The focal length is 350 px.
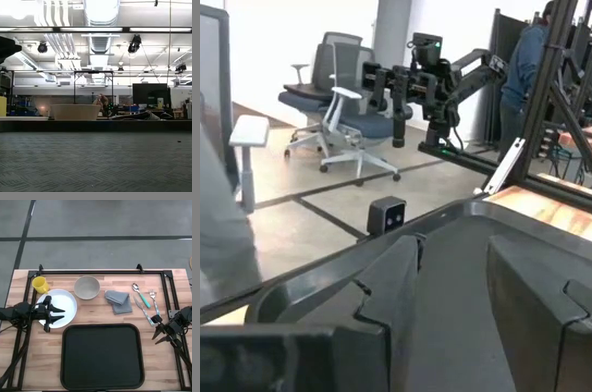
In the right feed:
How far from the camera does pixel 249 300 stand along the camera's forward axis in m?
0.329

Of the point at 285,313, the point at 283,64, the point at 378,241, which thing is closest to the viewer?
the point at 285,313

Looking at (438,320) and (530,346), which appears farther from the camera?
(438,320)

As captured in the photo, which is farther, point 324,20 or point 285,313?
point 324,20

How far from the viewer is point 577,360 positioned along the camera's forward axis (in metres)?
0.054

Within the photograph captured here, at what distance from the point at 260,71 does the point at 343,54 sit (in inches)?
39.13

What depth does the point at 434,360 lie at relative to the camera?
300mm

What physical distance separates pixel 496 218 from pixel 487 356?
0.981 ft

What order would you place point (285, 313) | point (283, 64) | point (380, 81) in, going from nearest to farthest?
1. point (285, 313)
2. point (380, 81)
3. point (283, 64)

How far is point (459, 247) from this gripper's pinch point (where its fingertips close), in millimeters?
378

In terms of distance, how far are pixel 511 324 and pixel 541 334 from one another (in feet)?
0.054

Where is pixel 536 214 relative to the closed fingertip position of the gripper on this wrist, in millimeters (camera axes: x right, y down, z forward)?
(240, 14, 530)

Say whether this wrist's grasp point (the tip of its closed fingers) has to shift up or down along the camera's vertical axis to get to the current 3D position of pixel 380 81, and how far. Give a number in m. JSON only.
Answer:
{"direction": "up", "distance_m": 0.248}

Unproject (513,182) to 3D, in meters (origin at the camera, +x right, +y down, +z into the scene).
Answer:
(0.260, -0.030, 0.769)

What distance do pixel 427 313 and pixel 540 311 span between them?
0.301m

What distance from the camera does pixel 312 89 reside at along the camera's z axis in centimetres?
322.5

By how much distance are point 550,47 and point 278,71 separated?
346.8cm

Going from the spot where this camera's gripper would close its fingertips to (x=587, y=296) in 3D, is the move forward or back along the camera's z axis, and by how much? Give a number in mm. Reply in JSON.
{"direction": "back", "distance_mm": 43}

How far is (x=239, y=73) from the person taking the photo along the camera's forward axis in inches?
139.44

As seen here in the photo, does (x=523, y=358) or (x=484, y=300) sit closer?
(x=523, y=358)

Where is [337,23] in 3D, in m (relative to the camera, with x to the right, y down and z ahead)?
(-0.604, -1.809, 3.765)

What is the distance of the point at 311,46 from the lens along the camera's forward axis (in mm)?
3723

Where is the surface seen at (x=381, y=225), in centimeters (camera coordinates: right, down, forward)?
(-1.8, 3.8, 45.8)

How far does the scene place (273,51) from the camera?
3.588 m

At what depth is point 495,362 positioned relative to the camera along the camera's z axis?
0.304m

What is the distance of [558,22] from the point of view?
26.13 inches

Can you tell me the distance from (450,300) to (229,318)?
8.25 inches
